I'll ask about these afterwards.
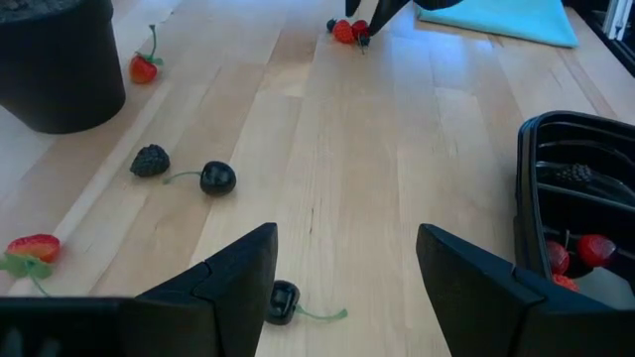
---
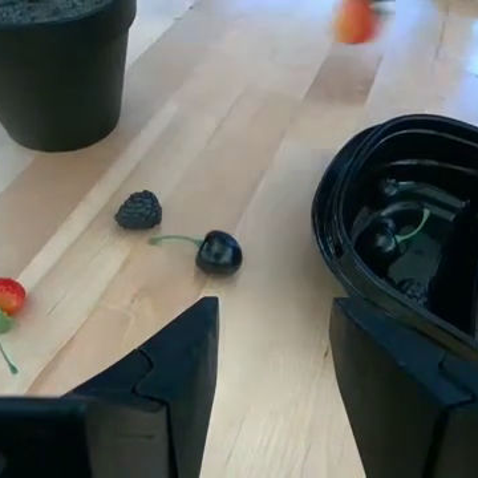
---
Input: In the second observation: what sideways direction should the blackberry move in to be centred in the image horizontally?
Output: right
